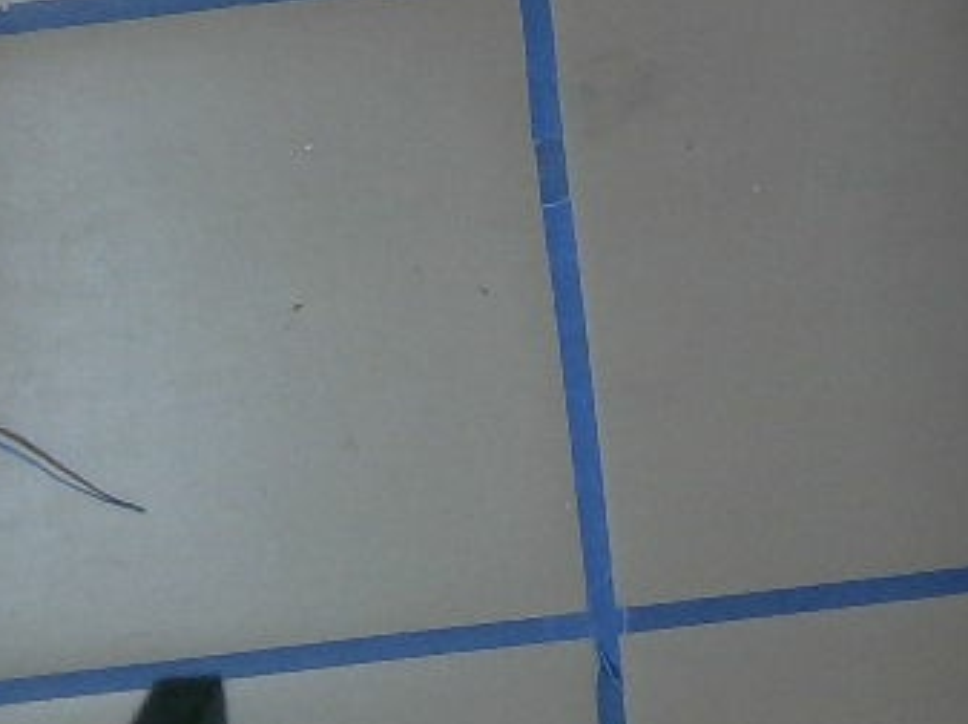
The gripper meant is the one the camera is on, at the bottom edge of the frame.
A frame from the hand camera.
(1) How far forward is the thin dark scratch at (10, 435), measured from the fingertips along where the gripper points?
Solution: approximately 305 millimetres
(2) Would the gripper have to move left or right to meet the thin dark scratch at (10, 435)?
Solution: left
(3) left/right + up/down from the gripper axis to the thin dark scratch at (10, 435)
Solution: 194 millimetres to the left and 54 millimetres down
